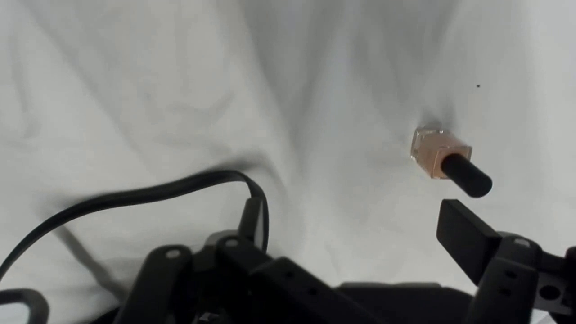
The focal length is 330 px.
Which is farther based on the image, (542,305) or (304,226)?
(304,226)

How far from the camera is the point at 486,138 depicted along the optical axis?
28.5 centimetres

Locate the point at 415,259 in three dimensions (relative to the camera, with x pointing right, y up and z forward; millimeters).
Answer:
(130, -99, 342)

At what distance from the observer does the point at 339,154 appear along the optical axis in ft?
0.938

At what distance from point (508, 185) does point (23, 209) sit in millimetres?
444

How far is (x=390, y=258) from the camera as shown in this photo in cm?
34.0

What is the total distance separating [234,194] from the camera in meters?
0.302

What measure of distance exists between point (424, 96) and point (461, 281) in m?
0.216

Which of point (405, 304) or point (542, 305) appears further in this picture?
point (542, 305)

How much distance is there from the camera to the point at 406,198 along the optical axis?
309 millimetres

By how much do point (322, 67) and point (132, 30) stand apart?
0.142 meters

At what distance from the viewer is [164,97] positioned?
0.262 metres

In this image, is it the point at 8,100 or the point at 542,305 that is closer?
the point at 542,305

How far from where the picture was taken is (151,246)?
1.058 feet

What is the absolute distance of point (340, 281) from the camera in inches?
13.83

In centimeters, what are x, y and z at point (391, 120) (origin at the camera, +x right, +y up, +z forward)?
(8.4, 3.6, 27.5)

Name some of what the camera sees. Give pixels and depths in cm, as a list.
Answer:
- thin black strap [148,193]: 29.6 cm
- black cylindrical cap [468,176]: 21.3 cm

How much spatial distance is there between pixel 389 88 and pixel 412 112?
1.16 inches
